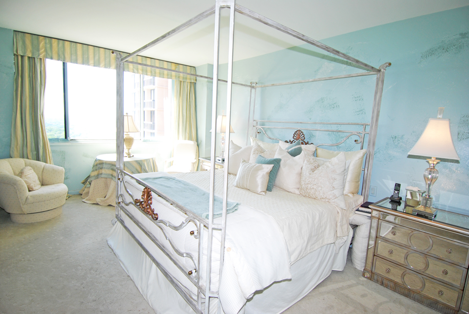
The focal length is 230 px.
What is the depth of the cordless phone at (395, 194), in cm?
252.6
